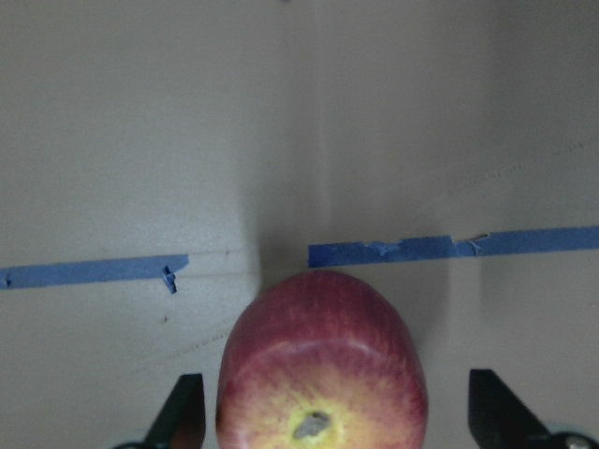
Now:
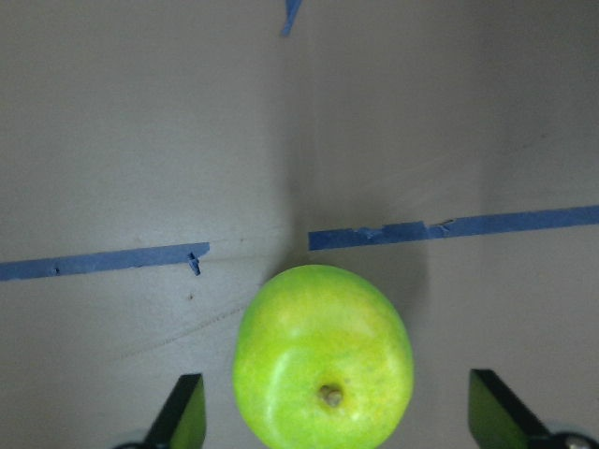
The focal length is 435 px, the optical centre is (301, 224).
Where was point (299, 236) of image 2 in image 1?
[296, 249]
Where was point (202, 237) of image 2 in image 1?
[179, 247]
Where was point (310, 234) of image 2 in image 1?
[310, 247]
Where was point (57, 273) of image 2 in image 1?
[9, 286]
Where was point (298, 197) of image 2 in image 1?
[296, 203]
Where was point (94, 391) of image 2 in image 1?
[52, 425]
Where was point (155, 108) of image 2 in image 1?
[124, 91]
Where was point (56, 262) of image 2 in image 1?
[7, 273]
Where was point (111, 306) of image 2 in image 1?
[72, 327]
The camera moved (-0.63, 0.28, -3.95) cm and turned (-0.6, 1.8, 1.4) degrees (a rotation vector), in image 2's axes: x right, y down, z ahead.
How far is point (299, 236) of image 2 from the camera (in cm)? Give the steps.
Same point in image 1: (296, 249)
Lens distortion: small
Without the rotation = (296, 249) rotated by (0.6, -1.8, -1.4) degrees = (283, 245)
Disparity in x = 283 - 299 = -16 px
Pixels from centre = 283 - 301 = -18 px
Depth = (focal length * move right - pixels from centre * move ahead) / disparity = (435 * (-0.63) - (-18) * (-3.95)) / (-16) = (-274.05 - 71.1) / (-16) = -345.15 / (-16) = 21.6 cm
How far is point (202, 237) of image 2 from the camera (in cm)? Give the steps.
Same point in image 1: (179, 247)
Lens distortion: small
Without the rotation = (179, 247) rotated by (0.6, -1.8, -1.4) degrees = (165, 246)
Disparity in x = 165 - 202 = -37 px
Pixels from centre = 165 - 301 = -136 px
Depth = (focal length * move right - pixels from centre * move ahead) / disparity = (435 * (-0.63) - (-136) * (-3.95)) / (-37) = (-274.05 - 537.2) / (-37) = -811.25 / (-37) = 21.9 cm
